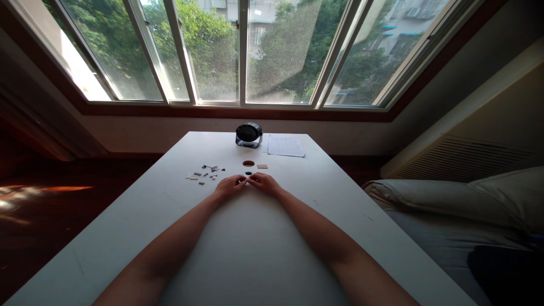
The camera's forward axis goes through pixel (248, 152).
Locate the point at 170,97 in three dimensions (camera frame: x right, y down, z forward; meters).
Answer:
(-0.755, -0.703, 1.276)

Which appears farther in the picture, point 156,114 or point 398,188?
point 156,114

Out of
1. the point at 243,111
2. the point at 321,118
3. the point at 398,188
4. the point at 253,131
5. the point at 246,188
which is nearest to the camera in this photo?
the point at 246,188

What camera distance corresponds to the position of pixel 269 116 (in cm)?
145.2

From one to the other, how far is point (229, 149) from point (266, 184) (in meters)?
0.419

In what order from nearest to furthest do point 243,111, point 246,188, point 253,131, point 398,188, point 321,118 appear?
point 246,188, point 253,131, point 398,188, point 243,111, point 321,118

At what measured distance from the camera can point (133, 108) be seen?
1397 millimetres

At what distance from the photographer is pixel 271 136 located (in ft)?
3.169

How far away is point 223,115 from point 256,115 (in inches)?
13.82

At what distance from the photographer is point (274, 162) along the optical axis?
0.685 meters

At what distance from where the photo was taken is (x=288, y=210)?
400mm

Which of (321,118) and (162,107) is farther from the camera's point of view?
(321,118)

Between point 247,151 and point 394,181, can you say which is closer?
point 247,151

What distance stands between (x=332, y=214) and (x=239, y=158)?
483 millimetres

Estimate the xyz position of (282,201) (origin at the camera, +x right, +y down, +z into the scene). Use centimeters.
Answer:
(10.8, 20.5, 41.8)

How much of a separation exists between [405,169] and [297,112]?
1.632 m

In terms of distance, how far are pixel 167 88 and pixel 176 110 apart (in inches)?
9.77

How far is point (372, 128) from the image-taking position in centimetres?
166.6

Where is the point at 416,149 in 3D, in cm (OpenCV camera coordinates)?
(190.6, -4.1, 150.2)

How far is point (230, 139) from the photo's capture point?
929 millimetres

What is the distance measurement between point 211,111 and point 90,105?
4.412 ft

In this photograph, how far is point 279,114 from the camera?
4.655 ft

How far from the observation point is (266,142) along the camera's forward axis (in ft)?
2.828
